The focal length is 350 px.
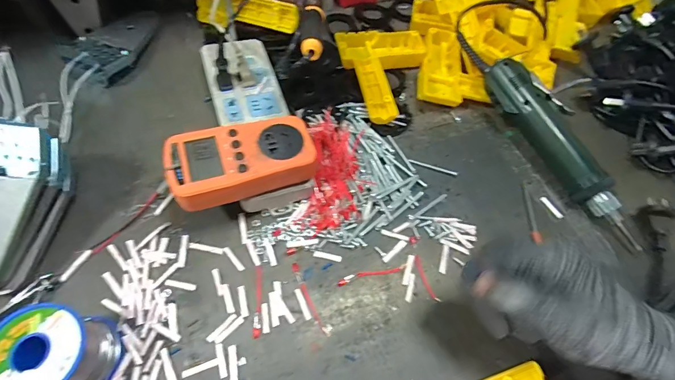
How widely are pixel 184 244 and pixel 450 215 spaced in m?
0.277

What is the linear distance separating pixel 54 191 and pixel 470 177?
423 millimetres

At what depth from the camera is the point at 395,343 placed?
1.049ft

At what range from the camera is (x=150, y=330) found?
307mm

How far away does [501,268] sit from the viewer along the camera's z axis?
23.9cm

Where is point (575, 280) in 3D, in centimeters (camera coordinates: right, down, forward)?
(15.2, 5.8, 22.5)

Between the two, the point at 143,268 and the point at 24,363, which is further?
the point at 143,268

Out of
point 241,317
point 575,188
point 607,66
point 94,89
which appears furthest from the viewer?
point 607,66

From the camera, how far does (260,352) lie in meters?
0.305

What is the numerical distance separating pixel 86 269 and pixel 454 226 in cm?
36.4

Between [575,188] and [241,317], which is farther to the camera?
[575,188]

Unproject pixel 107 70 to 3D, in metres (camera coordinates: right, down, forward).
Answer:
(-0.274, -0.142, 0.420)

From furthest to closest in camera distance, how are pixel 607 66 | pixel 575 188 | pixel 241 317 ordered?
pixel 607 66 > pixel 575 188 > pixel 241 317

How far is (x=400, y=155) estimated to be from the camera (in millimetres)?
413

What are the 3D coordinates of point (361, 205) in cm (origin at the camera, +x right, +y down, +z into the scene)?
(2.5, 1.7, 37.4)

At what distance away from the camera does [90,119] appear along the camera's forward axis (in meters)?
0.412

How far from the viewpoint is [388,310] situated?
331 millimetres

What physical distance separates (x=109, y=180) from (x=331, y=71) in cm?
28.5

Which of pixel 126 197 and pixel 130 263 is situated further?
pixel 126 197

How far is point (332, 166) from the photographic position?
37.6 centimetres

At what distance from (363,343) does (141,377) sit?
0.188 meters

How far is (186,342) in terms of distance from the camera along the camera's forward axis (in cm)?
30.5

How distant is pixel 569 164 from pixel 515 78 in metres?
0.117
